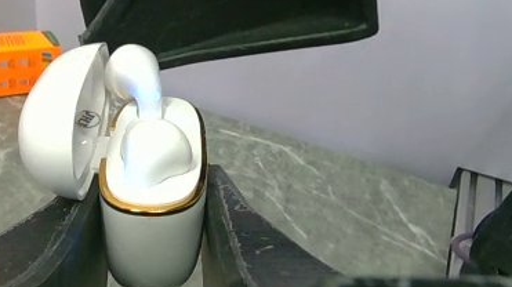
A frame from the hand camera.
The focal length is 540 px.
<question>Could you estimate how far the tiny earbud at (x=158, y=152) is from the camera?
(A) 10.9 cm (B) 5.2 cm</question>
<answer>A</answer>
<question>Give me the width of the tiny earbud at (x=158, y=152), please. Answer in cm.</question>
<answer>1.4 cm</answer>
<question>The white charging case at (x=68, y=129) and the tiny earbud at (x=158, y=152): distance, in cm?</question>
<answer>1.8 cm</answer>
